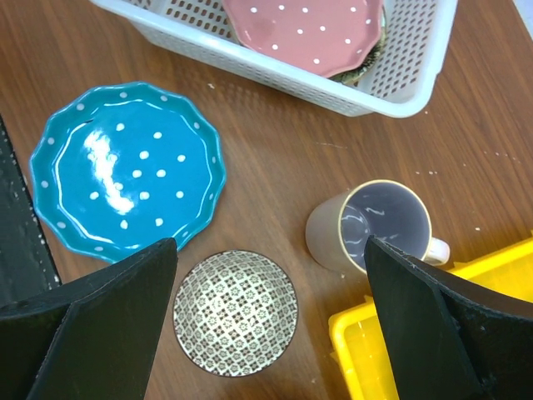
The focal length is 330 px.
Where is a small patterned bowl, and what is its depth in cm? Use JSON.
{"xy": [236, 304], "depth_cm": 30.5}
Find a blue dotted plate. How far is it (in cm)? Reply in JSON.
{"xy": [128, 171], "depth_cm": 35.8}
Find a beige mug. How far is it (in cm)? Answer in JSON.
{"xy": [386, 210], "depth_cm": 33.3}
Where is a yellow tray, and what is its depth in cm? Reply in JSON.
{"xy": [508, 277], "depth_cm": 41.8}
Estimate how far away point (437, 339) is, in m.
0.084
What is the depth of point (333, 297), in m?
0.382
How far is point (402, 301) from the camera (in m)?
0.107
